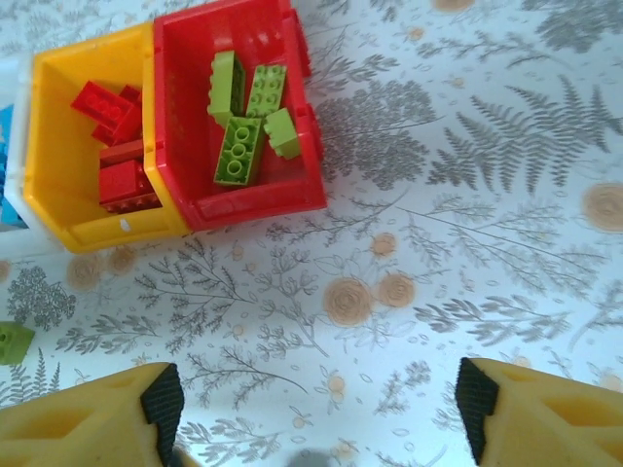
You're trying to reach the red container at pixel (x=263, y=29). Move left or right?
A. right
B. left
B. left
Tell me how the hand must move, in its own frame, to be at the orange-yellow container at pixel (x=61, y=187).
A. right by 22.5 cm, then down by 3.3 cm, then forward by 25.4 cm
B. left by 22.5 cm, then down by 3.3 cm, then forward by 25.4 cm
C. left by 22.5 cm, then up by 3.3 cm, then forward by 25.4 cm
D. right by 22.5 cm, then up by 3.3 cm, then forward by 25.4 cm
B. left by 22.5 cm, then down by 3.3 cm, then forward by 25.4 cm
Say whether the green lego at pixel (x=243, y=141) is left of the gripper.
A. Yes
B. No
A. Yes
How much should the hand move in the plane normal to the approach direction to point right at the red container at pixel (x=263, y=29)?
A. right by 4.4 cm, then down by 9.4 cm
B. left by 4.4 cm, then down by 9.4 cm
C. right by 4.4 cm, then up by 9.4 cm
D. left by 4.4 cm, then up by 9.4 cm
D. left by 4.4 cm, then up by 9.4 cm
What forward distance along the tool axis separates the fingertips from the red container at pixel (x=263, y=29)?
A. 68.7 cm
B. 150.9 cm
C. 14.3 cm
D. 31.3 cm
D. 31.3 cm
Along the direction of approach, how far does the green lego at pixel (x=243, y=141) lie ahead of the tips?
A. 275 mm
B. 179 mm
A. 275 mm
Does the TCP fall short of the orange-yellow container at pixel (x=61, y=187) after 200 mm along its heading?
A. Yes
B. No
A. Yes
